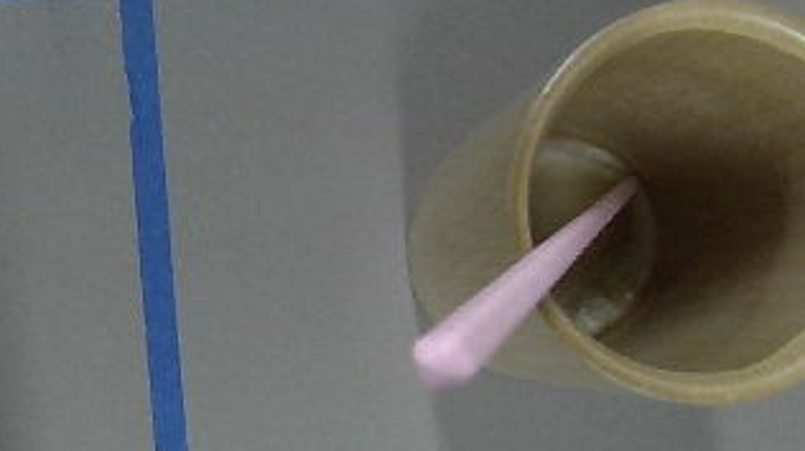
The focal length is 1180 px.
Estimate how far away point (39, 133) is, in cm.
35.6
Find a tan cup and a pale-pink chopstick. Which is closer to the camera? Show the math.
Tan cup: at (750, 261), depth ≈ 28.8 cm
Pale-pink chopstick: at (449, 352), depth ≈ 15.2 cm
Depths: 15.2 < 28.8
Closer: pale-pink chopstick
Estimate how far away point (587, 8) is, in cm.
35.9
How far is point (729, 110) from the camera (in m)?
0.276
